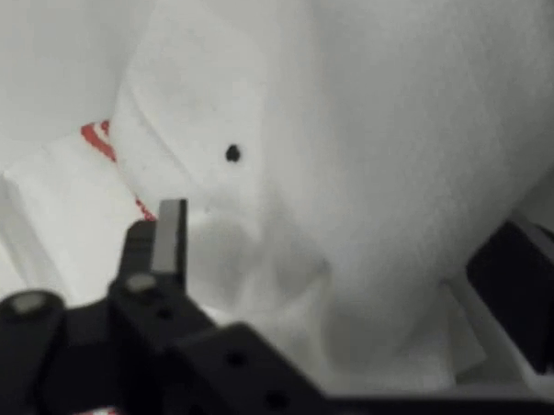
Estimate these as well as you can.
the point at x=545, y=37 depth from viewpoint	11.9 cm.
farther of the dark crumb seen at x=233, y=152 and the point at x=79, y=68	The point at x=79, y=68.
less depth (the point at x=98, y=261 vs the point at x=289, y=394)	The point at x=289, y=394.
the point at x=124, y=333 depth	11.1 cm.
